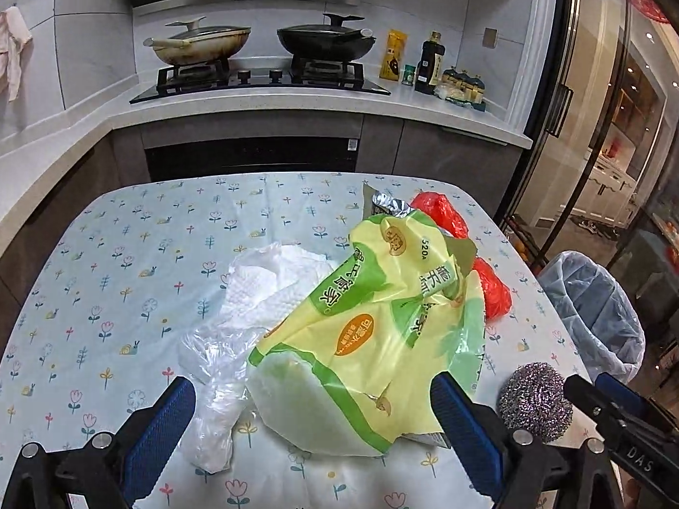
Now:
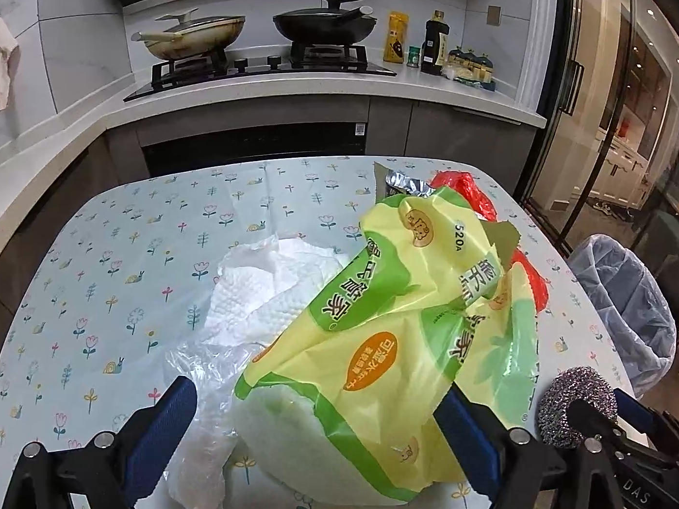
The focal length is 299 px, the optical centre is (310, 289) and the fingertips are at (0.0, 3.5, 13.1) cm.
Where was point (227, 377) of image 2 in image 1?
[239, 353]
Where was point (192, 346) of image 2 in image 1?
[207, 330]
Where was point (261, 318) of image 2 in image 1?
[268, 307]
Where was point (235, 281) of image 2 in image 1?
[246, 277]
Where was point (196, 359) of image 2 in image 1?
[210, 340]
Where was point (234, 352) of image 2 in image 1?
[244, 333]
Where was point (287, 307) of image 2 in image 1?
[289, 299]
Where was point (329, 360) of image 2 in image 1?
[324, 334]
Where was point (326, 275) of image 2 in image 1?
[321, 275]
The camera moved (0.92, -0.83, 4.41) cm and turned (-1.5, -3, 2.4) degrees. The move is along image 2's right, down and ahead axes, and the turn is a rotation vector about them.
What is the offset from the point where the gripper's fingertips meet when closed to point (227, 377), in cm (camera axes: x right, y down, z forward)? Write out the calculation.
Match in image 1: (239, 353)
Lens distortion: too large to triangulate
Depth by eye ≈ 15.1 cm
Right of the camera ≈ -4.4 cm
Down from the camera ≈ 4.7 cm
From the fingertips = (right, down, depth) - fingertips = (-4.4, 4.7, 15.1) - (0.0, 3.5, 13.1) = (-4.4, 1.2, 2.0) cm
Would closing now pinch that exact spot? no
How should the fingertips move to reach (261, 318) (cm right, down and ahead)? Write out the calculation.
Match in image 1: (268, 307)
Lens distortion: small
Without the rotation = (268, 307) rotated by (1.5, 3, -2.4) degrees = (285, 300)
Parallax in x = 285 - 261 = 24 px
Pixels from centre = 285 - 310 = -25 px
Depth = (focal length · move right - pixels from centre · move ahead) / parallax = (299 · 0.92 - (-25) · 4.41) / 24 = (275.08 - (-110.25)) / 24 = 385.33 / 24 = 16.1 cm
Right of the camera = (x - centre x) · depth / focal length = (261 - 310) · 16.1 / 299 = -2.6 cm
Down from the camera = (y - centre y) · depth / focal length = (318 - 289) · 16.1 / 299 = 1.6 cm
From the fingertips = (right, down, depth) - fingertips = (-2.6, 1.6, 16.1) - (0.0, 3.5, 13.1) = (-2.6, -1.9, 3.0) cm
Would closing now pinch that exact spot? no
